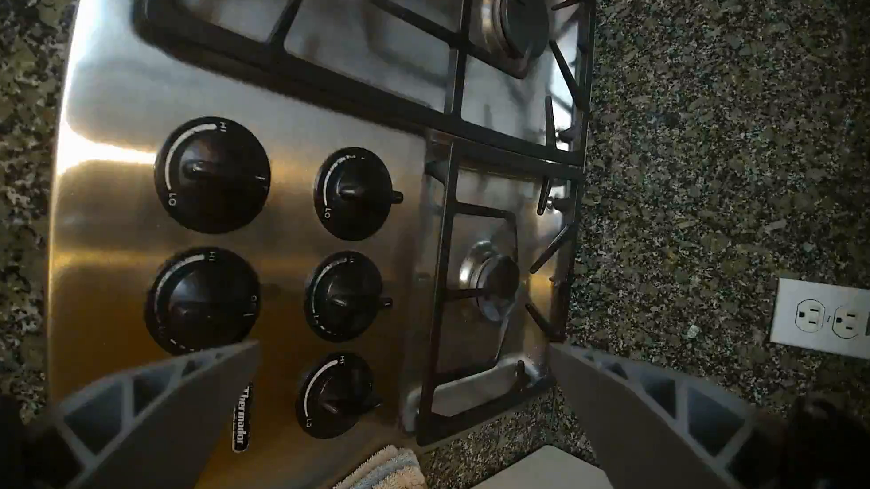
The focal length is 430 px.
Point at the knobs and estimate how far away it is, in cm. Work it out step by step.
Position in the image: (345, 299)
Edge pixels: (311, 328), (375, 264)
Apparent span = √((375 - 311)² + (328 - 264)²) = 91 px
Physical span ≈ 6.7 cm
Distance = focal length · physical span / apparent span = 430 · 6.7 / 91 = 31.7 cm
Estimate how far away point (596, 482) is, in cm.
48.6
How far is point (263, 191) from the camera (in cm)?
26.6
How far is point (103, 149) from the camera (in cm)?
20.9
